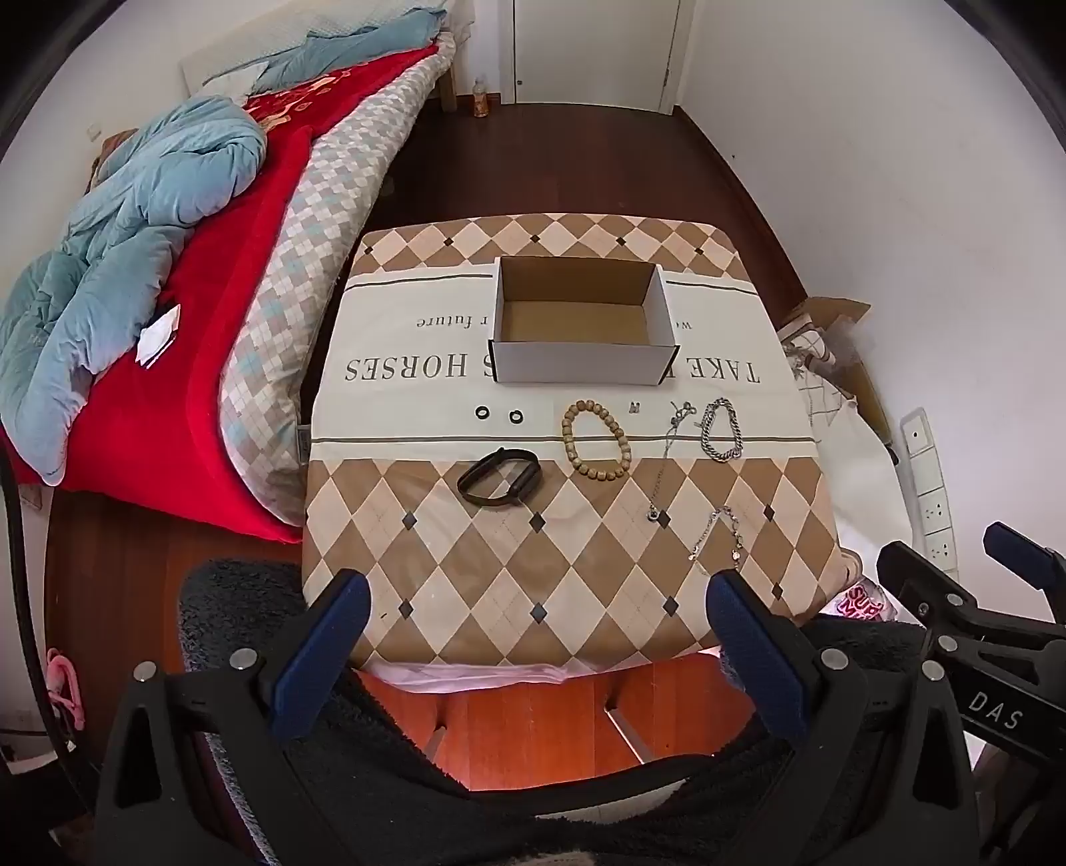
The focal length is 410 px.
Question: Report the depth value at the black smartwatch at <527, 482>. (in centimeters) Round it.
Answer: Approximately 37 centimeters.

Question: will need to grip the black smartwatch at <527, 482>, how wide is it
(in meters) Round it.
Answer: Somewhere near 0.07 meters.

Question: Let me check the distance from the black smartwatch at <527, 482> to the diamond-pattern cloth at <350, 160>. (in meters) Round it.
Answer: ~0.75 meters

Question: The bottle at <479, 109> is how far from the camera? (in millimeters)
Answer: It's roughly 1492 millimeters from the lens.

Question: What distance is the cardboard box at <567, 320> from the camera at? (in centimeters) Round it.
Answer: Approximately 46 centimeters.

